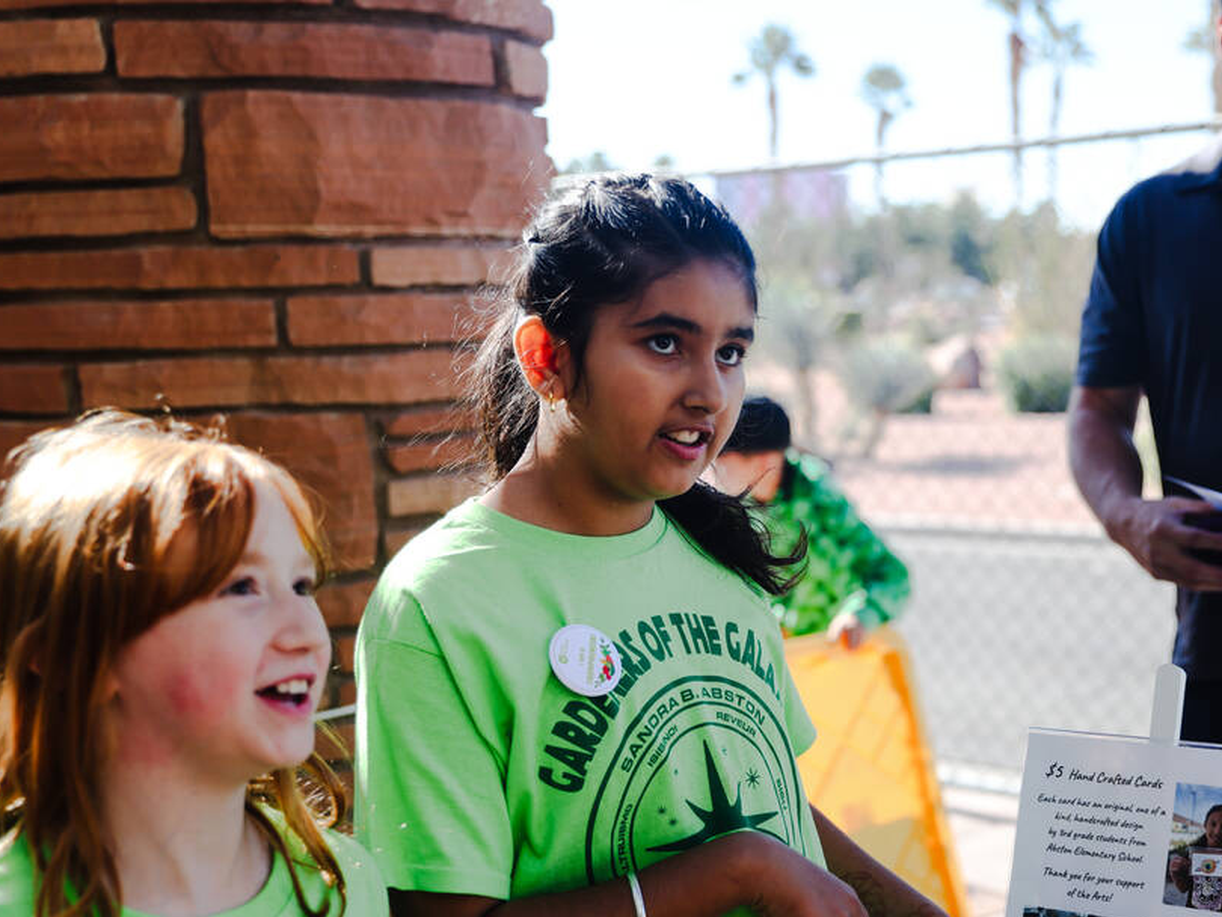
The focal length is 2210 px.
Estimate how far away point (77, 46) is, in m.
2.56
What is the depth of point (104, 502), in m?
1.73
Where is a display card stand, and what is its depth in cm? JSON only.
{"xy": [1135, 869], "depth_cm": 174.6}
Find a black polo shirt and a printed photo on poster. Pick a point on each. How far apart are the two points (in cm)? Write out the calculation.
Black polo shirt: pixel (1192, 359), depth ≈ 264.1 cm
Printed photo on poster: pixel (1213, 851), depth ≈ 174.3 cm
Gap across the image ≈ 51.4 cm
Depth gap = 264.1 - 174.3 = 89.8 cm
Distance = √(gap across the image² + depth gap²) = √(51.4² + 89.8²) = 103.5 cm
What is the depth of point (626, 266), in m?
1.96
